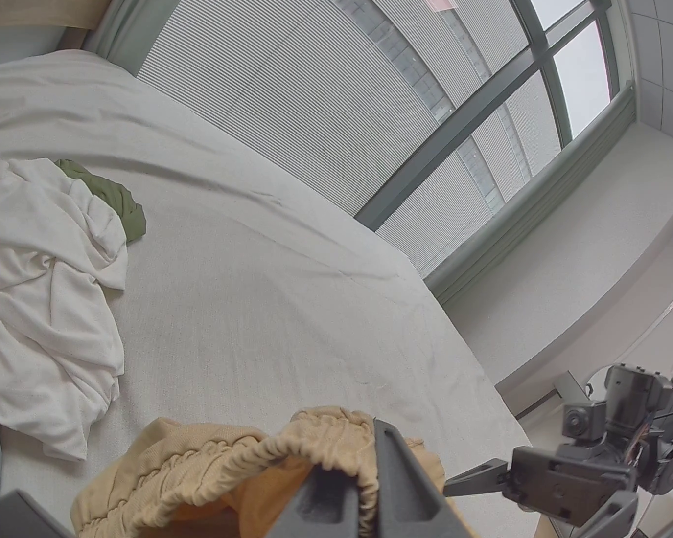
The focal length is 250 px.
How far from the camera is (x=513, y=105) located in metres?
1.18

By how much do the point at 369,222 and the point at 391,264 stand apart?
0.39 meters

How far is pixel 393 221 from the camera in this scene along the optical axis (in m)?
1.49

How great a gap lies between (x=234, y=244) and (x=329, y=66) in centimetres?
102.8

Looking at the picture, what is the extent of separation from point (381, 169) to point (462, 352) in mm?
1048

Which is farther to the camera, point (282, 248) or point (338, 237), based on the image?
point (338, 237)

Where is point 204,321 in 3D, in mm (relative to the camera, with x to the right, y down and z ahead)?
(-156, 58, 277)

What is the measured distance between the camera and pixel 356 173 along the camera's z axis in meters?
1.35

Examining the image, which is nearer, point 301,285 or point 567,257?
point 301,285

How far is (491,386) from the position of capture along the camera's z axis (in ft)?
2.83

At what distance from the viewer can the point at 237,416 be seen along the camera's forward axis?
0.22 metres

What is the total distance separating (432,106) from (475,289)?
1402mm

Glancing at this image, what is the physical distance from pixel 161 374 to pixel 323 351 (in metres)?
0.23

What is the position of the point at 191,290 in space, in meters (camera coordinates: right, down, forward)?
(-0.181, 0.023, 0.293)

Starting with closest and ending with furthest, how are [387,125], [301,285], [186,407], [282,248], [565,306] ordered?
[186,407], [301,285], [282,248], [387,125], [565,306]

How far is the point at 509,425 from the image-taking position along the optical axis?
67.3 cm

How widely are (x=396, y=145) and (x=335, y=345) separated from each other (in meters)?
1.26

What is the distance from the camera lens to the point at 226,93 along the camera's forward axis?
918mm

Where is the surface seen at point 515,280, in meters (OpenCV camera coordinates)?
(1.383, 0.066, 1.685)

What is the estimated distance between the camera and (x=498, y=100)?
1.10 m

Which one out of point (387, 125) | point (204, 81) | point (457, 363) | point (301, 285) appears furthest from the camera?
point (387, 125)

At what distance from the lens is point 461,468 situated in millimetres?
346
